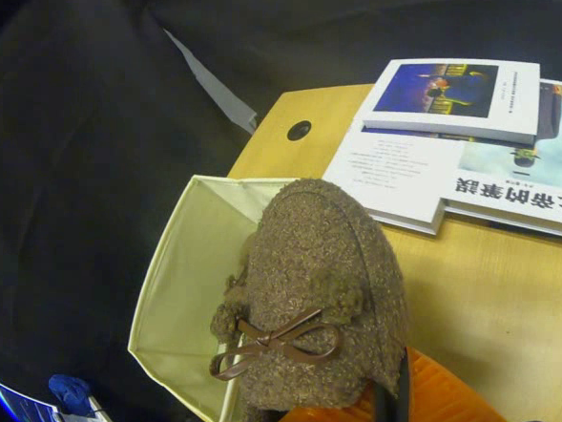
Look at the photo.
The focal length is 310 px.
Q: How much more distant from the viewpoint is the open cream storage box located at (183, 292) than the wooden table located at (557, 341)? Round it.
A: 8 inches.
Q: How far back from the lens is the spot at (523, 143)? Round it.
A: 10 inches.
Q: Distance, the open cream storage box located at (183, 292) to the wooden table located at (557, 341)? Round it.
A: 18 inches.
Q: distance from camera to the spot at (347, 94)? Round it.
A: 25 inches.
